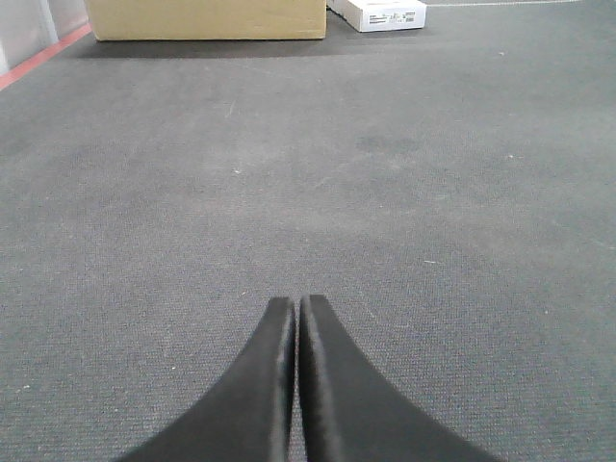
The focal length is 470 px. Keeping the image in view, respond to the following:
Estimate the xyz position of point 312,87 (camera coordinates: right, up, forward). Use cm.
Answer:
(2.3, 18.2, 70.6)

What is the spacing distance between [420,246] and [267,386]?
312 mm

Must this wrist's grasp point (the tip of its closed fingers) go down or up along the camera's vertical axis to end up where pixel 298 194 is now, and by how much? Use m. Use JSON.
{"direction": "up", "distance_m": 0.044}

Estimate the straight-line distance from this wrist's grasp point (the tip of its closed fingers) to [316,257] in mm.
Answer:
243

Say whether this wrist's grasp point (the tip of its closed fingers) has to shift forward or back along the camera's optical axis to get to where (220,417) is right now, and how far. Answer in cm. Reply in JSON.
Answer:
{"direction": "back", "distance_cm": 5.3}

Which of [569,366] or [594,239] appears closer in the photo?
[569,366]

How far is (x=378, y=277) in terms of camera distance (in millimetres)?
342

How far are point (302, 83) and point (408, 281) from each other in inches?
18.05

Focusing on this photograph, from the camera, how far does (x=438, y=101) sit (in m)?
0.640

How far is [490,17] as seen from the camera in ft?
3.556

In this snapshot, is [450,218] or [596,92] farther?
[596,92]

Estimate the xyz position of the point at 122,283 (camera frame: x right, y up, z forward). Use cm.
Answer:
(-12.5, -5.3, 34.2)

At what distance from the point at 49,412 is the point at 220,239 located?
0.169 meters

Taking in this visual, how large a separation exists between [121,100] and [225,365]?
50.5 centimetres

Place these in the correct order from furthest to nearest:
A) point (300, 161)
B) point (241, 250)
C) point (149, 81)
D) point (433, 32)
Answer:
point (433, 32) > point (149, 81) > point (300, 161) > point (241, 250)

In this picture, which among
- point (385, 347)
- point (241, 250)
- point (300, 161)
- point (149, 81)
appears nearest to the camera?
point (385, 347)

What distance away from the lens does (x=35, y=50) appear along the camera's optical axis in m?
0.931

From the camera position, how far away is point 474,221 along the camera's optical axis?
398 mm

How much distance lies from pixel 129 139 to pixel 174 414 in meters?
0.381

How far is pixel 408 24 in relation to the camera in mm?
1002

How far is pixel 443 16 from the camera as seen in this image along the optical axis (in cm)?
110.5

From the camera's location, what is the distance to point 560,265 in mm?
350

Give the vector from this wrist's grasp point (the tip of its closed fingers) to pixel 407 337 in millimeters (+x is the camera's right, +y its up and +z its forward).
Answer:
(68, -49, 175)

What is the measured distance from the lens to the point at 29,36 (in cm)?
91.8

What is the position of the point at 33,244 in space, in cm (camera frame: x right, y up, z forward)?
(-21.1, -2.8, 38.3)

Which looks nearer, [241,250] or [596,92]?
[241,250]

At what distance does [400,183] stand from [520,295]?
164 mm
